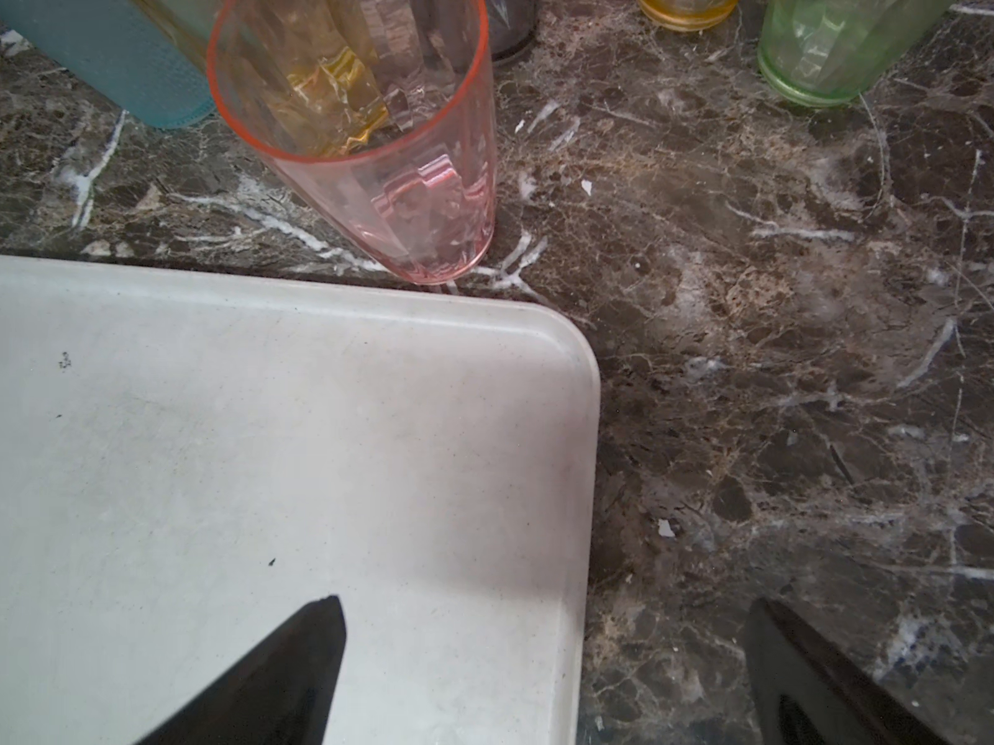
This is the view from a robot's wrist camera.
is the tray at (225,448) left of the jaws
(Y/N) Y.
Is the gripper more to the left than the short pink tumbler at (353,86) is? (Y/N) N.
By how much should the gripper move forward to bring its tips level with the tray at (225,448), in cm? 9.1 centimetres.
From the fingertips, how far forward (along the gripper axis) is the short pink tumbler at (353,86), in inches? 5.5 inches.
